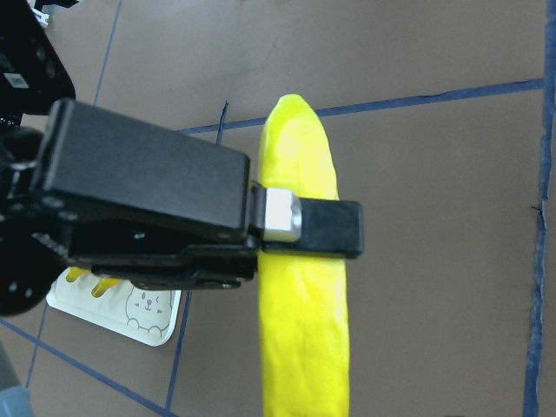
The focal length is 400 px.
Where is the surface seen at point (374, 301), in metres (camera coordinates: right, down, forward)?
(0.093, 0.092, 0.390)

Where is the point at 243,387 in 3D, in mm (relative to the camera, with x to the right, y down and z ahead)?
(-41, 206, 460)

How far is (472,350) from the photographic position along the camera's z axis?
1.087ft

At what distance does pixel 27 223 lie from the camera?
0.134m

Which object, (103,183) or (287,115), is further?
(287,115)

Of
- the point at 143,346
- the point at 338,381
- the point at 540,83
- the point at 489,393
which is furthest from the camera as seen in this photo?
the point at 143,346

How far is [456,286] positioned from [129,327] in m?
0.470

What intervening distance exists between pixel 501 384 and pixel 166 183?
31.9 centimetres

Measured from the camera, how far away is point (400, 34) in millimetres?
439

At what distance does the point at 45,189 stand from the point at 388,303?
335 mm

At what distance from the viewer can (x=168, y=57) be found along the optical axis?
2.345 ft

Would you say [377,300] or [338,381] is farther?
[377,300]

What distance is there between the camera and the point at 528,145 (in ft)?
1.114

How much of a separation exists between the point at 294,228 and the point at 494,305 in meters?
0.265

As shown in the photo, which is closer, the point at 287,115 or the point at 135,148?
the point at 135,148

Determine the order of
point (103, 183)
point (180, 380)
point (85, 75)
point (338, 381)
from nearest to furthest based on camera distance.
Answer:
point (103, 183), point (338, 381), point (180, 380), point (85, 75)

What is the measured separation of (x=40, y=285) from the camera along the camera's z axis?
0.515ft

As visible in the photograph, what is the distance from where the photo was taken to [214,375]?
49.1cm

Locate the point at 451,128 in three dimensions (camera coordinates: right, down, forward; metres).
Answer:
(0.164, -0.075, 0.383)

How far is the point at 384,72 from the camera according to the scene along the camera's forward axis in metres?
0.441

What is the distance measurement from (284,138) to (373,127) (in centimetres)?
29.2

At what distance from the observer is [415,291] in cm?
36.9

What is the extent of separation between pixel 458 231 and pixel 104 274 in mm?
301
